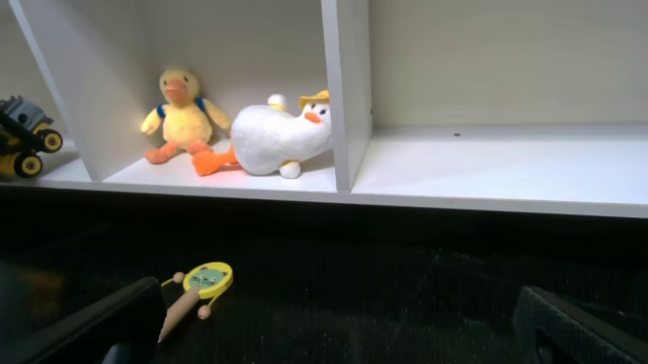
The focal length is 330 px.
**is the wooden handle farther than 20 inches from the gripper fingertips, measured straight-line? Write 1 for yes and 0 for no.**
0

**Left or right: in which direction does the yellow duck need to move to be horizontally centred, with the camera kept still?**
Right

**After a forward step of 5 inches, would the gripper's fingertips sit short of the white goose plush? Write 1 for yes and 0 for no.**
1

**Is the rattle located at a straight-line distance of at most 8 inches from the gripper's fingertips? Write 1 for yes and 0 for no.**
0

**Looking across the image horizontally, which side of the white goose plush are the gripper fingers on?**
Right

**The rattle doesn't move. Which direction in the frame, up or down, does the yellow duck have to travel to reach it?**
Down

